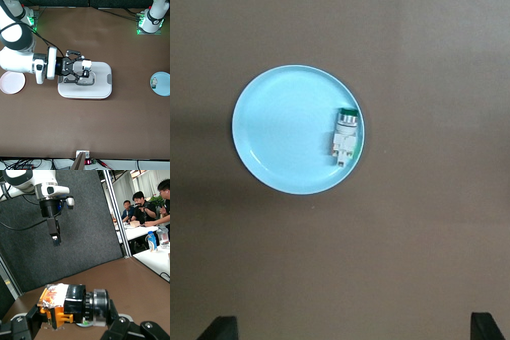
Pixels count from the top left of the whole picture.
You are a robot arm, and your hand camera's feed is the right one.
Aiming the tool tip at the plate at (x=282, y=135) without moving forward requires 134 mm left and 83 mm up.
To be level with the plate at (x=282, y=135), the gripper must still advance 412 mm.
